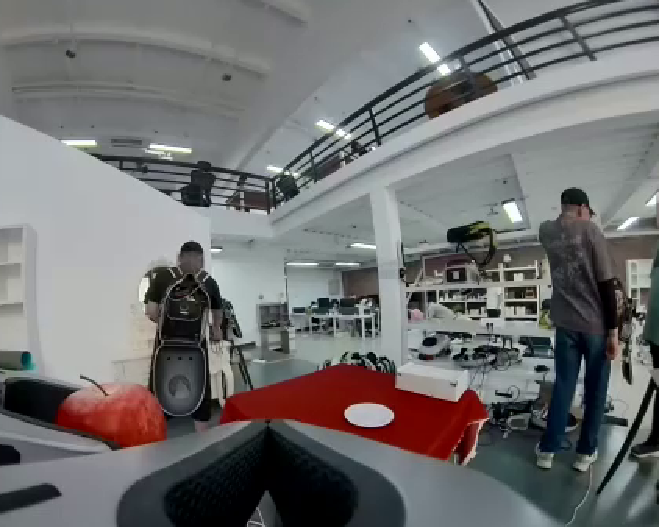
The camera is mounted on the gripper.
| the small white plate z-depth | 0.67 m |
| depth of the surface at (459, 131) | 2.24 m |
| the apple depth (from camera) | 0.09 m |
